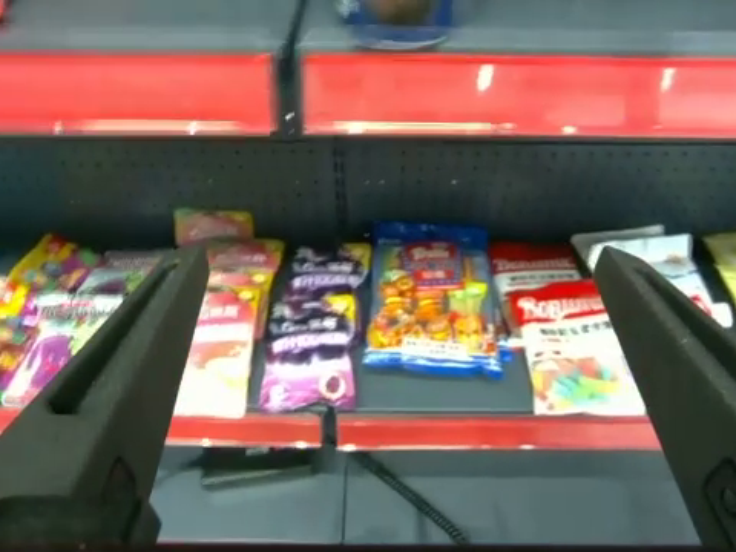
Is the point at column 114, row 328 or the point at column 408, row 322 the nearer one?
the point at column 114, row 328
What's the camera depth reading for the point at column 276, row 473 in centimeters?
87.9 cm
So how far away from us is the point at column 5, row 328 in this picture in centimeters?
63.8 cm
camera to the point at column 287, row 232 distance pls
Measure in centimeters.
75.5 cm
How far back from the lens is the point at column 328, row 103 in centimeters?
27.2 cm
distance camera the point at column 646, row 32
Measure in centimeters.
26.4 cm
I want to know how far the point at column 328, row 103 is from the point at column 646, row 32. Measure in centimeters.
16.8 cm
